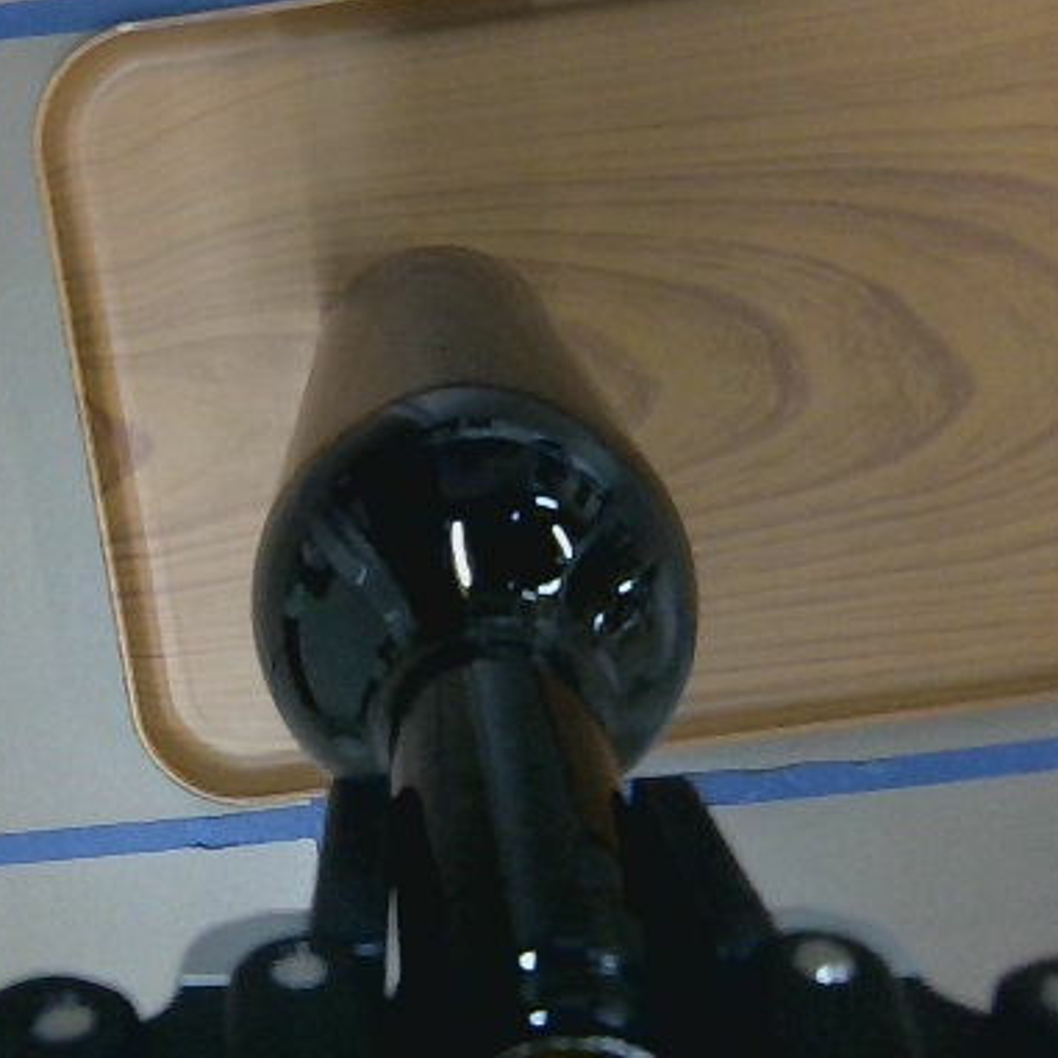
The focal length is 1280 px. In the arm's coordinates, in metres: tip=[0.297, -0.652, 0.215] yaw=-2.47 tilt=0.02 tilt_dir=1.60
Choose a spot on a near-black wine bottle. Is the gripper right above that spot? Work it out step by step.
Near-black wine bottle: pixel (476, 573)
Spot straight below the gripper: (466, 502)
Error right in the image: about -0.003 m
Error up in the image: about 0.030 m (measured parallel to the ground, though from here the point appears below the landing spot)
Image right, in the arm's axes = (cos(yaw), sin(yaw)) = (cos(-2.47), sin(-2.47)) = (-0.783, -0.622)
Image up, in the arm's axes = (-sin(yaw), cos(yaw)) = (0.622, -0.783)
Move = error right * image right + error up * image up = -0.003 * (-0.783, -0.622) + 0.030 * (0.622, -0.783) = (0.021, -0.022) m
Target = tip + move = (0.297, -0.652) + (0.021, -0.022) = (0.318, -0.674) m
Distance to move = sqrt(0.021^2 + (-0.022)^2) = 0.030 m
Lined up (within 0.02 m)? 0.030 >= 0.02, so no
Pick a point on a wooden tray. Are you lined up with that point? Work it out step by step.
Wooden tray: pixel (906, 226)
Spot straight below the gripper: (466, 502)
Error right in the image: about 0.125 m
Error up in the image: about 0.078 m
Image right, in the arm's axes = (cos(yaw), sin(yaw)) = (cos(-2.47), sin(-2.47)) = (-0.783, -0.622)
Image up, in the arm's axes = (-sin(yaw), cos(yaw)) = (0.622, -0.783)
Move = error right * image right + error up * image up = 0.125 * (-0.783, -0.622) + 0.078 * (0.622, -0.783) = (-0.049, -0.139) m
Target = tip + move = (0.297, -0.652) + (-0.049, -0.139) = (0.248, -0.791) m
Distance to move = sqrt((-0.049)^2 + (-0.139)^2) = 0.147 m
Lined up (within 0.02 m)? 0.147 >= 0.02, so no
